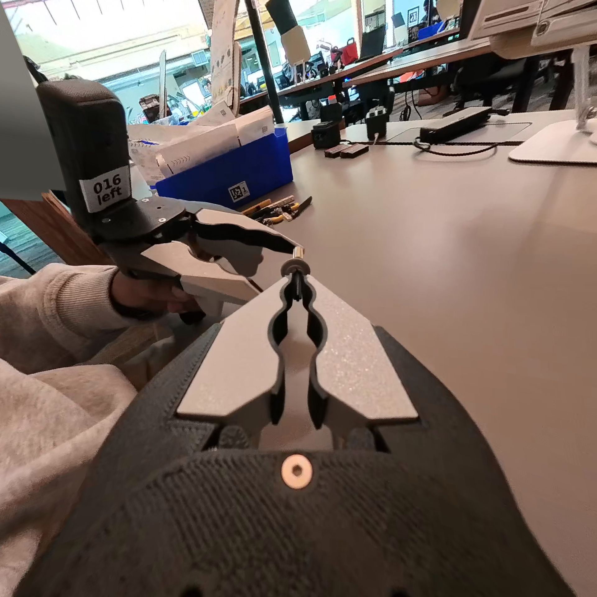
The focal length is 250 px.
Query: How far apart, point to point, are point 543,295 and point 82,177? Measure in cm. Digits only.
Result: 35.4
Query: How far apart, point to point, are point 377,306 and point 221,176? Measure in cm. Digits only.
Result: 41.4
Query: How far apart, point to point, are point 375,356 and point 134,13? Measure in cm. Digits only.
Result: 713.6
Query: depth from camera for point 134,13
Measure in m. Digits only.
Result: 4.340
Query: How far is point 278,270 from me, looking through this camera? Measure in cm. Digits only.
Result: 32.6
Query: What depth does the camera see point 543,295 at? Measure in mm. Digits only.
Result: 198
